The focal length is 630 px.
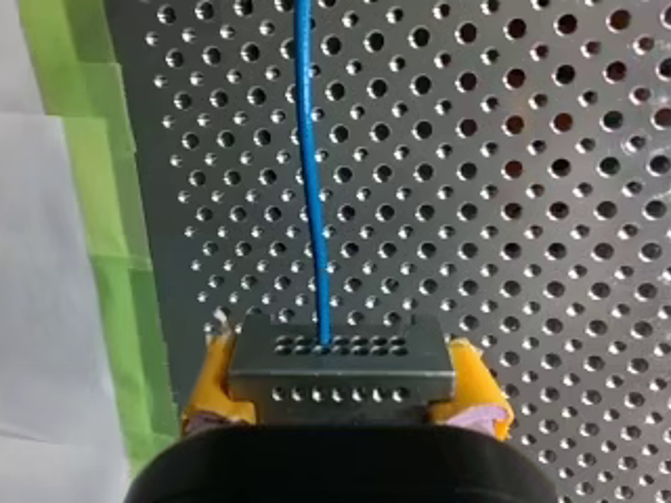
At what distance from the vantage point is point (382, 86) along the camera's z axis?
0.971 feet

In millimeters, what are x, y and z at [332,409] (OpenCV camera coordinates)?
(-1, 29, 115)

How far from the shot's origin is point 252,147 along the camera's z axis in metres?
0.32

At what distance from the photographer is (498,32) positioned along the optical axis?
10.70 inches

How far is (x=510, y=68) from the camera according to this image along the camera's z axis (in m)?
0.28

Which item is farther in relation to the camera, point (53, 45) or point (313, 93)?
point (53, 45)

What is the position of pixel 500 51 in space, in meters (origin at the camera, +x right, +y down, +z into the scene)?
(0.070, -0.086, 0.274)

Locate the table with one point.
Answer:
(565, 210)

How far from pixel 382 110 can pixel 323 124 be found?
1.17 inches

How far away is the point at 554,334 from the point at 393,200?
0.346 ft

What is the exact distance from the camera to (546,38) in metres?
0.27

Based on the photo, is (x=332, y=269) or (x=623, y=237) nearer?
(x=623, y=237)

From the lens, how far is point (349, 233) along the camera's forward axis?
32.5 centimetres

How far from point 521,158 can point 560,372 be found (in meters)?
0.11

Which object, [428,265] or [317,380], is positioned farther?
[428,265]

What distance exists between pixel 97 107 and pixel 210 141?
2.56 inches

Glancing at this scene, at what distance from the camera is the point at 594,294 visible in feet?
1.00

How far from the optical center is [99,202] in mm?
358
